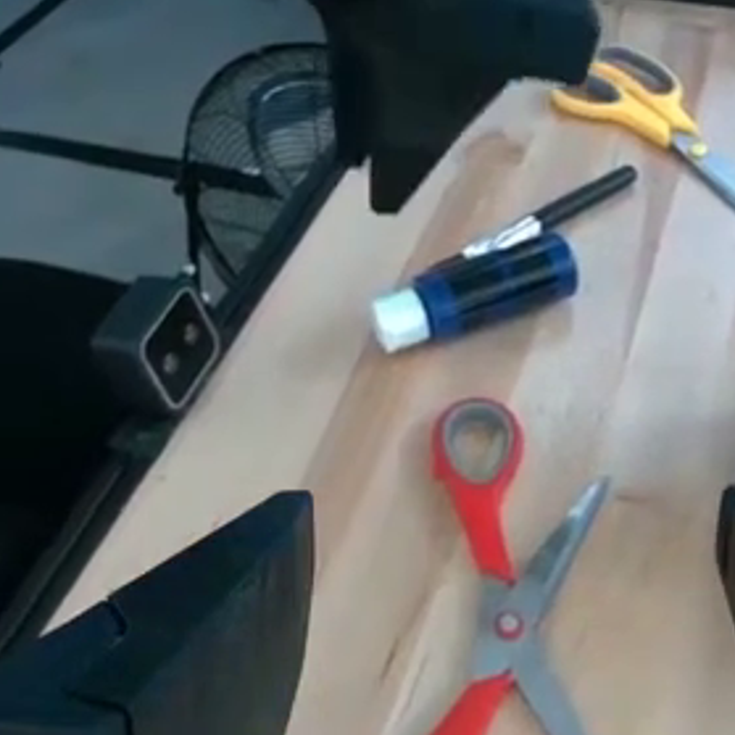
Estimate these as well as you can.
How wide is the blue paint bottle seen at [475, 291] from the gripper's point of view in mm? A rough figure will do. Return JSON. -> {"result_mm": 33}
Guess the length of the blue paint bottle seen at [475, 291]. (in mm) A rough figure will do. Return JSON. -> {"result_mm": 98}
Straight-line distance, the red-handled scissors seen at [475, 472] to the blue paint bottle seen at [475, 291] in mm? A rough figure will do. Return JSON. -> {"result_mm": 87}
